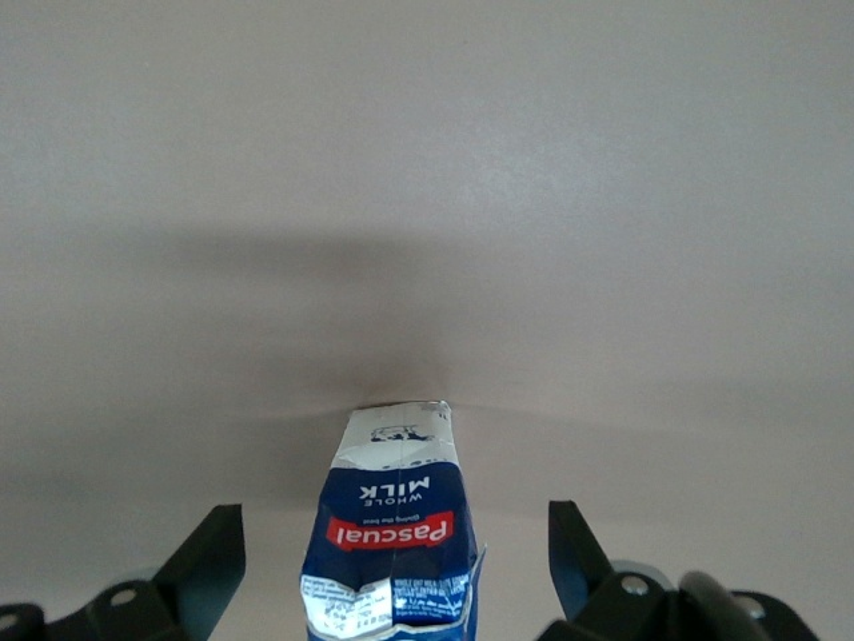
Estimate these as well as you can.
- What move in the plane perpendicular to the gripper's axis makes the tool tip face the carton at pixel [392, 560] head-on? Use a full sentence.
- The move is 0.003 m to the left and 0.038 m down.
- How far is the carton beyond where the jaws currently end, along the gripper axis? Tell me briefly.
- Estimated 0.035 m.
